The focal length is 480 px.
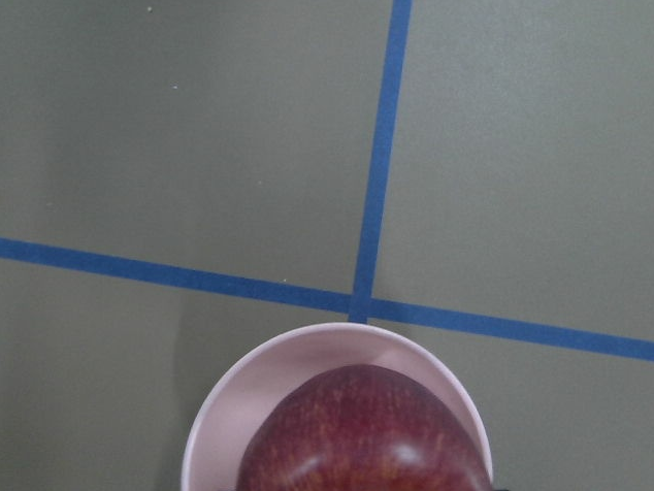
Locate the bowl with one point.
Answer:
(306, 370)

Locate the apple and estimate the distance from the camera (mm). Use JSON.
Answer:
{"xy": [357, 432], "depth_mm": 162}

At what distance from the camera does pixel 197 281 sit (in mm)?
239

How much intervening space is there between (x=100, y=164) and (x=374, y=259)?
14.6 centimetres

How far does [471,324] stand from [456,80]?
0.126 m

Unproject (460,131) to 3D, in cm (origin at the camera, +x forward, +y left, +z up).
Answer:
(24.7, -6.9, 5.9)

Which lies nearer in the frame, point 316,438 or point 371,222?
point 316,438

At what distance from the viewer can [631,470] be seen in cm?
24.2

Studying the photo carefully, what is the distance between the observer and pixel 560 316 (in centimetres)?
24.4

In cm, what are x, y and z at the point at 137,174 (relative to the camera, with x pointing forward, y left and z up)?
(24.1, 9.5, 3.6)

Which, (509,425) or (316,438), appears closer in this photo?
(316,438)

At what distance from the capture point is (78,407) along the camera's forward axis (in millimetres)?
234

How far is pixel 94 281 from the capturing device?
0.779ft

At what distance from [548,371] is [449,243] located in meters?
0.082

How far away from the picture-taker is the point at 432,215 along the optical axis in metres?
0.245

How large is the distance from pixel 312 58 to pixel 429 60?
61 mm

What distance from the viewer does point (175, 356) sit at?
0.237 meters

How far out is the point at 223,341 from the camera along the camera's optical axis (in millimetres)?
238
